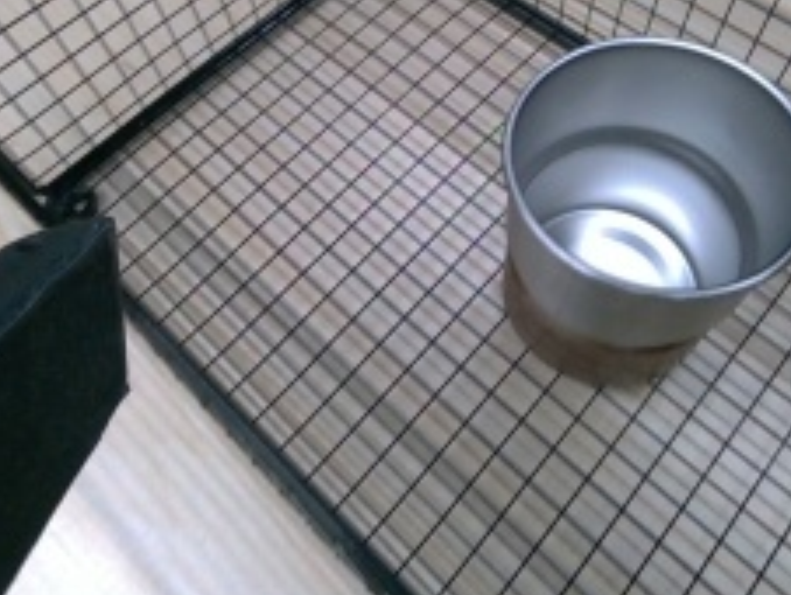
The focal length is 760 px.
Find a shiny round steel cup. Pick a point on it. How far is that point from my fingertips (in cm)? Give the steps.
Where the fingertips would meet: at (444, 236), depth ≈ 11.2 cm
Shiny round steel cup: at (659, 148), depth ≈ 24.3 cm
Ahead = object depth - fingertip depth = 24.3 - 11.2 = 13.1 cm
Right of the fingertips ≈ 7.9 cm
Down from the fingertips ≈ -2.0 cm
Total distance = √(ahead² + right² + down²) = √(13.1² + 7.9² + (-2.0)²) = 15.4 cm
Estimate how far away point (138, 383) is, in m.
0.266
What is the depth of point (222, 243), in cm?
28.9
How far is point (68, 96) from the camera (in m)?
0.335
